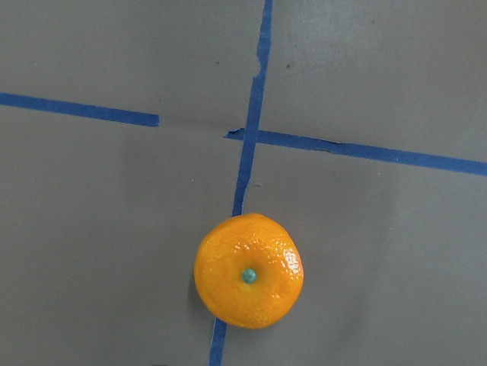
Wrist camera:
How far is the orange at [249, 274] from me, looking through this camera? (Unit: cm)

The depth is 21.4 cm.

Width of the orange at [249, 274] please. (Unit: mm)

Somewhere near 69 mm.

